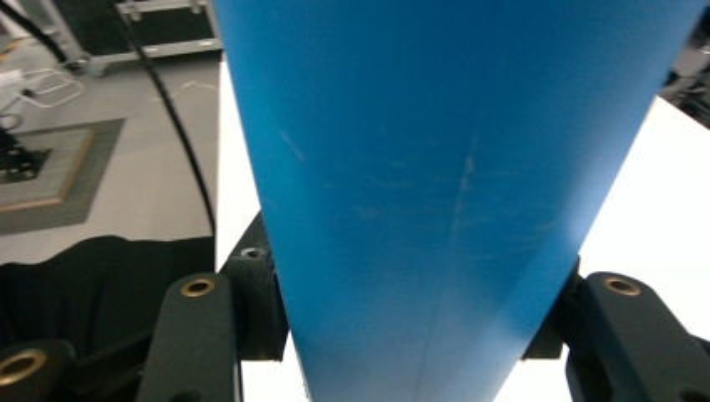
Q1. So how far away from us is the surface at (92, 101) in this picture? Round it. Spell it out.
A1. seventy-three inches

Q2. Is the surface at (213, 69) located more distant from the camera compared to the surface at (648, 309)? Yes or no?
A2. yes

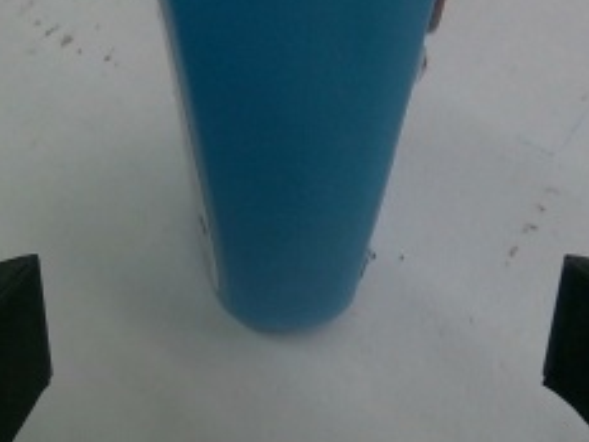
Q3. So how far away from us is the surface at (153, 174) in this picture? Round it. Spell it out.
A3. eight inches

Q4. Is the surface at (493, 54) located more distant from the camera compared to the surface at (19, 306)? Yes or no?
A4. yes

